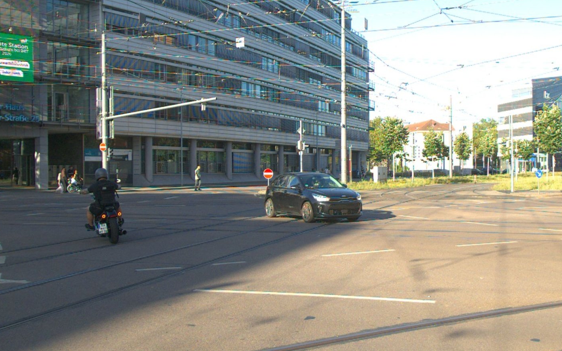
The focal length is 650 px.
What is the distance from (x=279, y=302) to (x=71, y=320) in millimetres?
2232

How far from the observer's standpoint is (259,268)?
10.2 metres

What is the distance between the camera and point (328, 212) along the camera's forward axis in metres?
19.0

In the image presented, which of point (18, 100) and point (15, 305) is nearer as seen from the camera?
point (15, 305)

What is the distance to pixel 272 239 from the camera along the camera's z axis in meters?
14.5

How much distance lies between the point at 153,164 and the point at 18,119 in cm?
1221

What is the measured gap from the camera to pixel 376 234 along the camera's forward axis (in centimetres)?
1512

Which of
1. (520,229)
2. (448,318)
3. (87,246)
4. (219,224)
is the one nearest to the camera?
(448,318)

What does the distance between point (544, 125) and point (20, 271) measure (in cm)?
4987

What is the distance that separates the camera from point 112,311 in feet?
24.0

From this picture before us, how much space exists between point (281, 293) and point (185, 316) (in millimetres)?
1538

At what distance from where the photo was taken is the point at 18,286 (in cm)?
915

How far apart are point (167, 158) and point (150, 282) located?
60.3 meters

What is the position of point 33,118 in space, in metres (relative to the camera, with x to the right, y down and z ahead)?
(-18.78, -4.17, 50.55)

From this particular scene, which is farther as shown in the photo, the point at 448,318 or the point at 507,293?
the point at 507,293

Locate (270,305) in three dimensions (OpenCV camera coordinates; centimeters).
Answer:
(-12, 139, 730)

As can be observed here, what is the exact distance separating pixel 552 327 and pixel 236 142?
6539cm

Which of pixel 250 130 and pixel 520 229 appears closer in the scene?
pixel 520 229

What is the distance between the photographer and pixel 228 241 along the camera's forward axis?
14225 mm

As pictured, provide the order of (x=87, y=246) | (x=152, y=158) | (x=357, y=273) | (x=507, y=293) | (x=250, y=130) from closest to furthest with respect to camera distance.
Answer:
(x=507, y=293)
(x=357, y=273)
(x=87, y=246)
(x=152, y=158)
(x=250, y=130)

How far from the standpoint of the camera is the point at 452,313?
22.1 ft

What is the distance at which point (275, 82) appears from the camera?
76029 millimetres

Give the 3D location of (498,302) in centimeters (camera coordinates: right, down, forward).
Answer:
(246, 137, 718)
